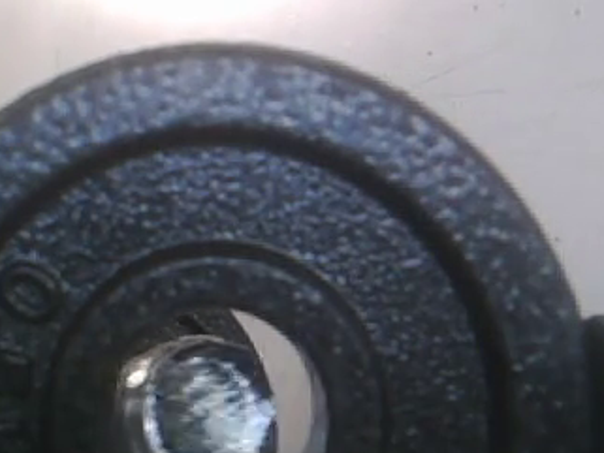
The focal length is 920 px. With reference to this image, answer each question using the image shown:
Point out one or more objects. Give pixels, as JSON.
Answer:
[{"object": "black plate", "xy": [213, 367]}]

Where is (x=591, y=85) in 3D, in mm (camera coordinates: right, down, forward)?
(61, -30, 207)

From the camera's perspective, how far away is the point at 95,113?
0.090m

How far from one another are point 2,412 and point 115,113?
3.2cm

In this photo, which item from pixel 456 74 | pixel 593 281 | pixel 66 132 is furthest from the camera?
pixel 456 74

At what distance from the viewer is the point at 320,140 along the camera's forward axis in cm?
9.4

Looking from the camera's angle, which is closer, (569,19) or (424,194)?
(424,194)

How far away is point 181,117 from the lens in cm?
9.2

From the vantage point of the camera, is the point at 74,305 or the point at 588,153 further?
the point at 588,153

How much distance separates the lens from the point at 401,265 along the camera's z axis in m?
0.098

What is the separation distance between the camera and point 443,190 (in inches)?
3.81

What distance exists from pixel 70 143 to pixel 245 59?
1.9cm

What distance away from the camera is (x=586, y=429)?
102 mm

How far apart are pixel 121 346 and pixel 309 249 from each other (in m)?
0.022

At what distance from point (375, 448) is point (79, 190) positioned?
40 millimetres

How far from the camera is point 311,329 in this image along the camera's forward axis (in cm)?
9.7

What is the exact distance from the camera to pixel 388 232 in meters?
0.097

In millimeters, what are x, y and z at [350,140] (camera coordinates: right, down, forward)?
(5, -9, 95)
